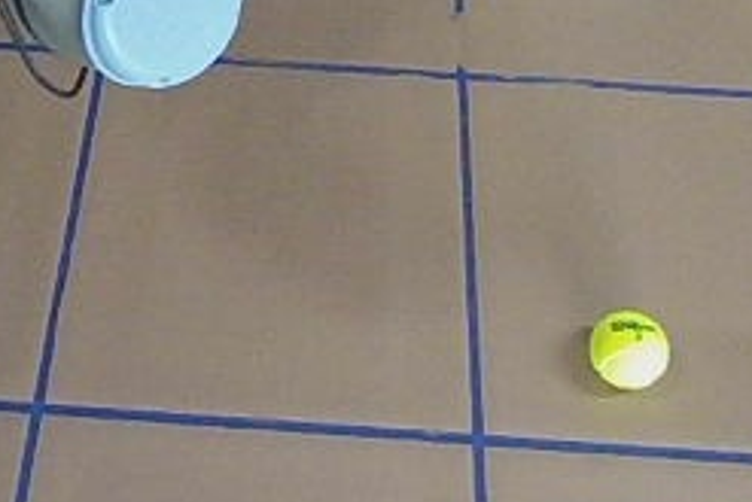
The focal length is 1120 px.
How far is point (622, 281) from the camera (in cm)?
109.3
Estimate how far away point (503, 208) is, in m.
1.140
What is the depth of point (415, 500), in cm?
97.6
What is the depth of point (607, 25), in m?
1.276
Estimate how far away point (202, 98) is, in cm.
121.8
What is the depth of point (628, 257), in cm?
111.2
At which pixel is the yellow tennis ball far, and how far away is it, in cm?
(628, 348), 99.6 cm
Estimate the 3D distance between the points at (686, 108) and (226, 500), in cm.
64.3
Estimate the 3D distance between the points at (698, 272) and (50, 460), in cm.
64.3
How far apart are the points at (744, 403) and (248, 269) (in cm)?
47.2
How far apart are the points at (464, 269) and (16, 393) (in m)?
0.442
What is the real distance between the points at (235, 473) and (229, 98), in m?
0.402
